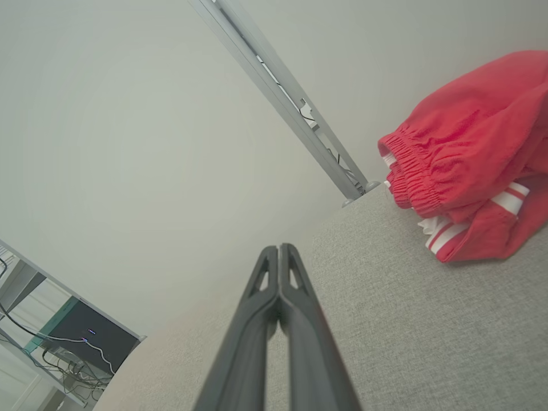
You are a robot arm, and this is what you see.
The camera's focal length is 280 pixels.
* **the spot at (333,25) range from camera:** 23in.
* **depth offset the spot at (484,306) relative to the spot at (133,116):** -21in.
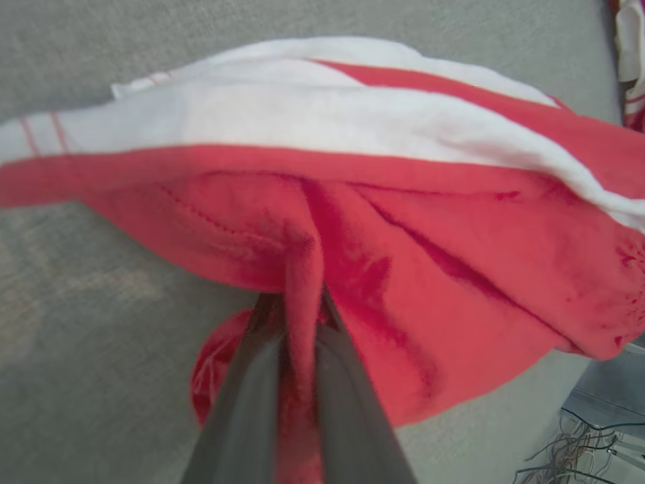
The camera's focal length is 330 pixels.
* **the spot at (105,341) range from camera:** 4in.
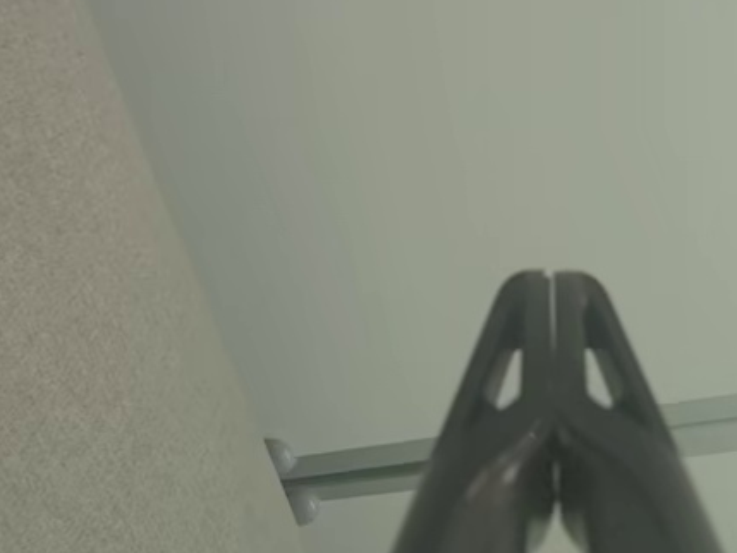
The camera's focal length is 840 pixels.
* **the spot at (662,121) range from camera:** 25in.
